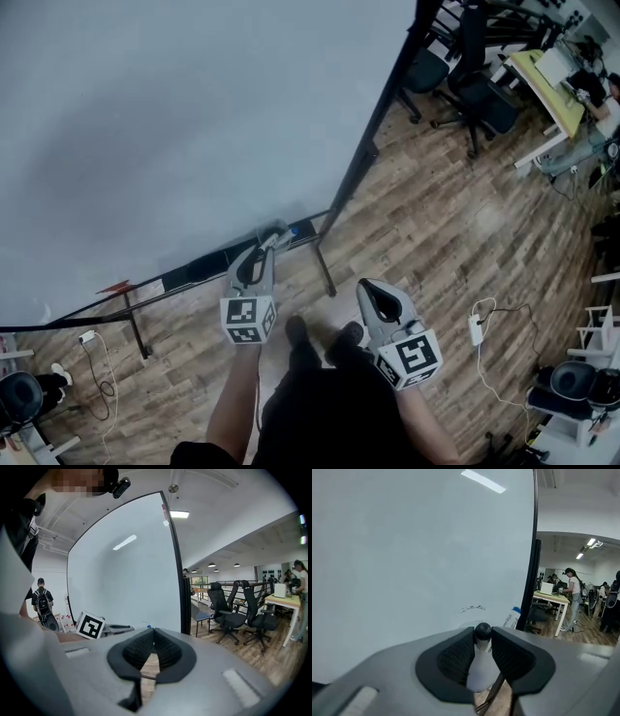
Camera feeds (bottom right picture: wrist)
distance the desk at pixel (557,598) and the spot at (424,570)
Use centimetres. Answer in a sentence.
A straight line from the desk at pixel (557,598) to the spot at (424,570) would be 240.9 cm long.
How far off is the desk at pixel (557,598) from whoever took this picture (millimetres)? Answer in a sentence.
The desk at pixel (557,598) has a depth from the camera of 1612 mm.
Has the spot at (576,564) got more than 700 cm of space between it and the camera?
No
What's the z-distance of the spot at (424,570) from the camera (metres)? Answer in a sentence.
The spot at (424,570) has a depth from the camera of 0.114 m.
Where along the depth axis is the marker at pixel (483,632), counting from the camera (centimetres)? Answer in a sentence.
The marker at pixel (483,632) has a depth from the camera of 10.1 cm.
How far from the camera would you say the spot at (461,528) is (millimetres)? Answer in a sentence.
The spot at (461,528) lies at roughly 120 mm from the camera.
